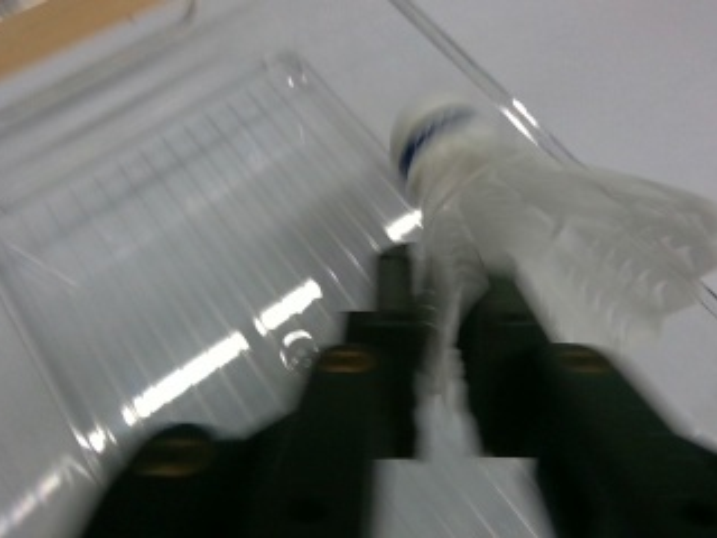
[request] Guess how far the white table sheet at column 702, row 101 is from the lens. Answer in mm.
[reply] 209 mm
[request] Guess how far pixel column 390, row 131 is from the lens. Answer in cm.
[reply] 21.0 cm
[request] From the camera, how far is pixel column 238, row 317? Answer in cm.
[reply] 18.4 cm
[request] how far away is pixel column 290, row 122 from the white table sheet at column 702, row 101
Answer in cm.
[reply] 18.6 cm
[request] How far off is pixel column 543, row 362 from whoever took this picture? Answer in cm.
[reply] 7.2 cm
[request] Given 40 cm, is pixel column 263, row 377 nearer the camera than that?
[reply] yes
